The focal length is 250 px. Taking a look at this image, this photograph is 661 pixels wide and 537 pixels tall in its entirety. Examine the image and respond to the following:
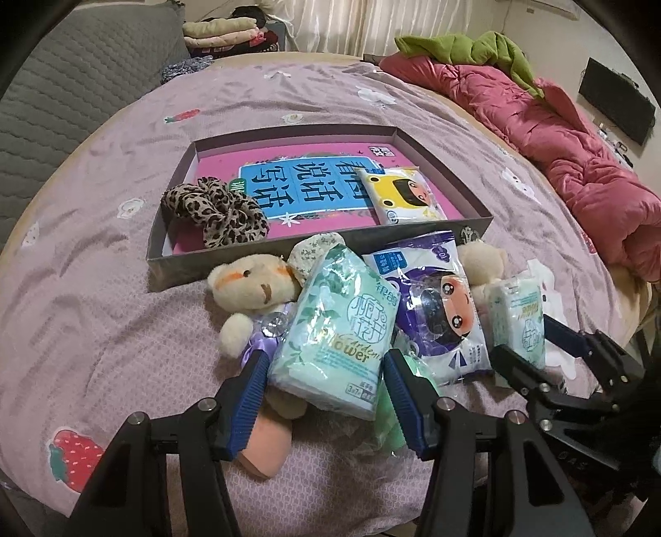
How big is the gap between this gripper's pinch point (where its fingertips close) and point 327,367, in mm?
29

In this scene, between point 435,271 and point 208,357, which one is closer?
point 208,357

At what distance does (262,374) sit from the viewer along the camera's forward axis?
0.337 ft

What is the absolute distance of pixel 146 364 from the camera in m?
0.136

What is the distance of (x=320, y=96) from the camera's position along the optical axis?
16.86 inches

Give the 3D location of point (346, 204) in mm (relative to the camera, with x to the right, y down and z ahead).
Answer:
(18, -81, 235)

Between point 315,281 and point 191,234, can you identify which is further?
point 191,234

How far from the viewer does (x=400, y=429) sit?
10.9 cm

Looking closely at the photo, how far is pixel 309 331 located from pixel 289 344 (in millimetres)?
10

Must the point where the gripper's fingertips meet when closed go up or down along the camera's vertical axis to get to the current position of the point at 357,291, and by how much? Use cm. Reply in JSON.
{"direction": "up", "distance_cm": 3.4}

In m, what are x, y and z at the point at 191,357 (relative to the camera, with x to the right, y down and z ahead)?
(-0.090, 0.045, 0.146)

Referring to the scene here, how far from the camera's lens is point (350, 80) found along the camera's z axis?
0.524 meters

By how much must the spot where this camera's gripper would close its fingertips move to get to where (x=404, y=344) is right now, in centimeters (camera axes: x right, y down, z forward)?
(4.9, 0.0, 2.1)

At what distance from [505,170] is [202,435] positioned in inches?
21.97

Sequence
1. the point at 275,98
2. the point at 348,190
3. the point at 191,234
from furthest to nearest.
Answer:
the point at 275,98
the point at 348,190
the point at 191,234

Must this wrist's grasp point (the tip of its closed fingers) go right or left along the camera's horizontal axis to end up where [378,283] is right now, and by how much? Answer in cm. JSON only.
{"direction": "right", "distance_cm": 2.7}

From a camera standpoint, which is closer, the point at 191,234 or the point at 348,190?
the point at 191,234

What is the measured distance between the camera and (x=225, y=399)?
0.255 ft

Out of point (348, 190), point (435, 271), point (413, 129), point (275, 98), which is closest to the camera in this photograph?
point (435, 271)

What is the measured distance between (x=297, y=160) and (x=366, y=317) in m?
0.244

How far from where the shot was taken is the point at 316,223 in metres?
0.216

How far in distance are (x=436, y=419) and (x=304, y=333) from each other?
0.204 feet

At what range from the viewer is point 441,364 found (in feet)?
0.483

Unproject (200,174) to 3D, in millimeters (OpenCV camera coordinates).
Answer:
(-156, -141, 260)

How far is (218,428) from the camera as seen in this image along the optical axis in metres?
0.066

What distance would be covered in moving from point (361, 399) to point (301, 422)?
0.174ft

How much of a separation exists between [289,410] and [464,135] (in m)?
0.594
